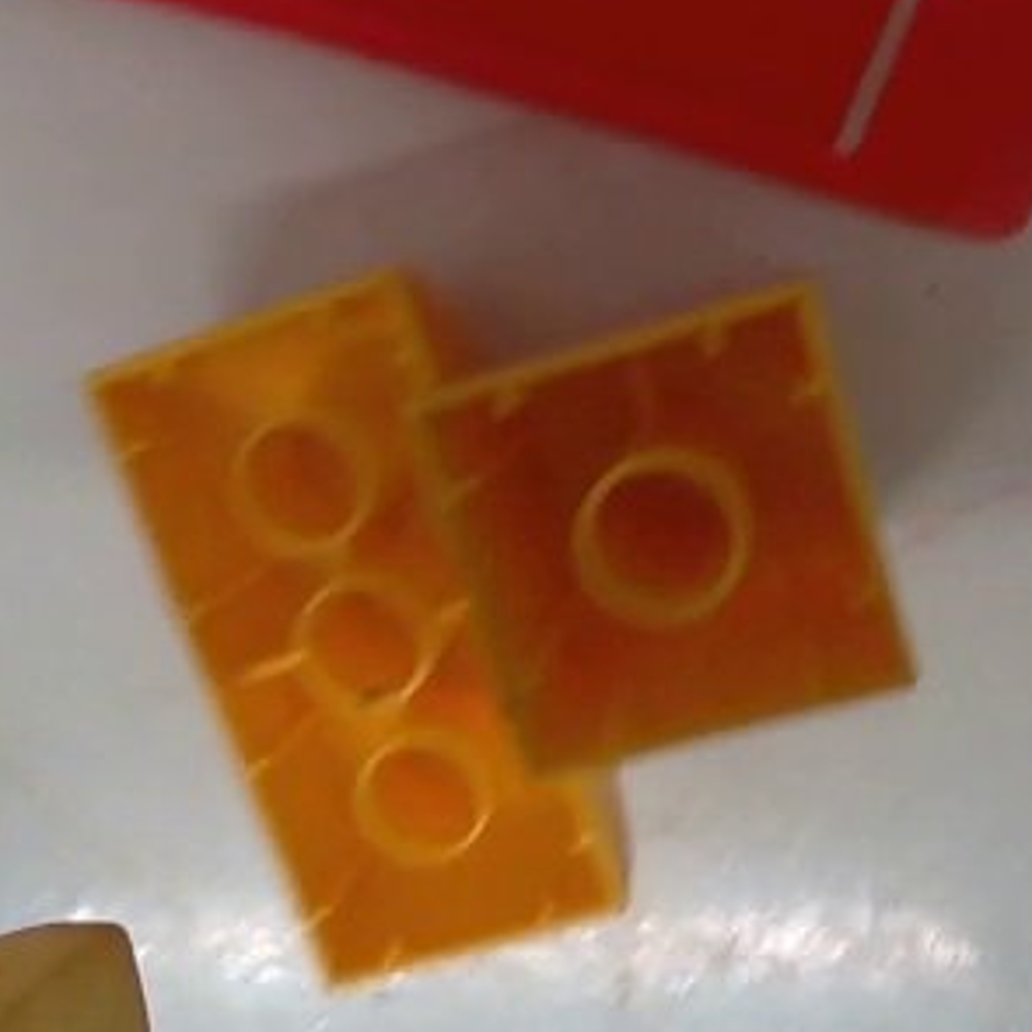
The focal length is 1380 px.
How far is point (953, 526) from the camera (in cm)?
14.4
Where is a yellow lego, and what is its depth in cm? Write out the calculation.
Position in the image: (260, 439)
Edge pixels: (252, 322), (476, 947)
Size in pixels = √((476 - 252)² + (947 - 322)²) = 664 px
Real size ≈ 6.3 cm
Distance from the camera = focal length × real size / size in pixels = 1380 × 6.3 / 664 = 13.1 cm
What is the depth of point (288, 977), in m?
0.161
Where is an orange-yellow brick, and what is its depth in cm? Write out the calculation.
Position in the image: (648, 498)
Edge pixels: (607, 342), (712, 734)
Size in pixels = √((712 - 607)² + (734 - 342)²) = 406 px
Real size ≈ 3.1 cm
Distance from the camera = focal length × real size / size in pixels = 1380 × 3.1 / 406 = 10.5 cm
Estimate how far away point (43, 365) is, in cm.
14.8
